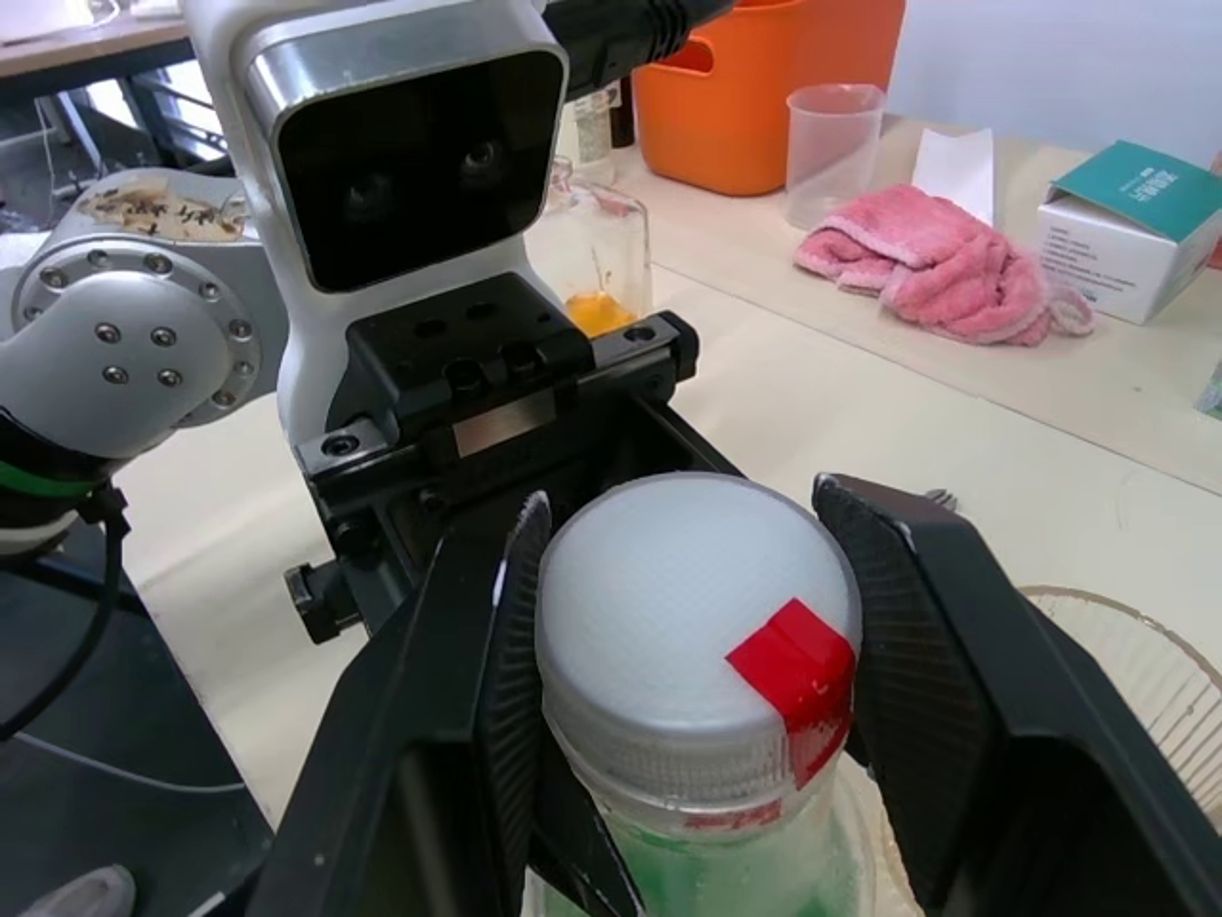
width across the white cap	0.033 meters
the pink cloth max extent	0.176 meters
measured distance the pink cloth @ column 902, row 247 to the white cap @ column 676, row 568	0.478 meters
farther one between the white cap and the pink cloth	the pink cloth
